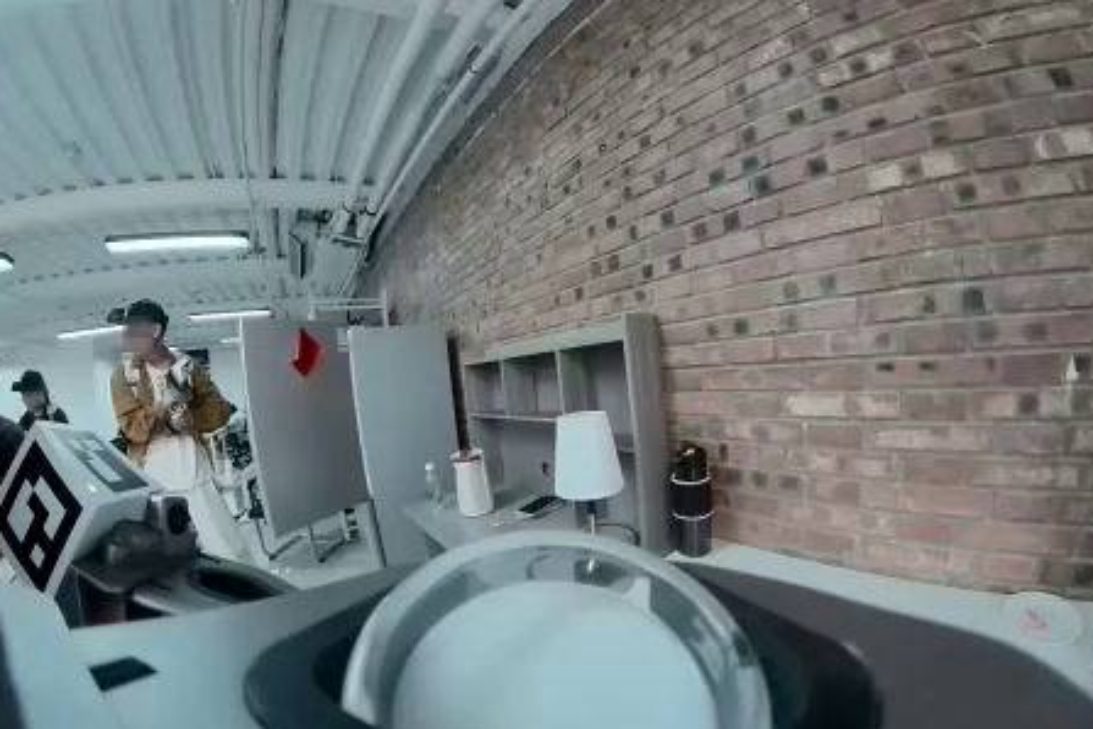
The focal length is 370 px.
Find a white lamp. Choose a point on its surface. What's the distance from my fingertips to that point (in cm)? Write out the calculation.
Where the fingertips would meet: at (526, 562), depth ≈ 10.7 cm
White lamp: at (588, 470), depth ≈ 76.4 cm
Ahead = object depth - fingertip depth = 76.4 - 10.7 = 65.7 cm
Right of the fingertips ≈ 8.9 cm
Down from the fingertips ≈ 11.9 cm
Distance = sqrt(ahead^2 + right^2 + down^2) = sqrt(65.7^2 + 8.9^2 + 11.9^2) = 67.4 cm
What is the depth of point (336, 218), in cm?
256.6
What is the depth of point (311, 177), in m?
2.372
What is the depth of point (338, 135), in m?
1.956
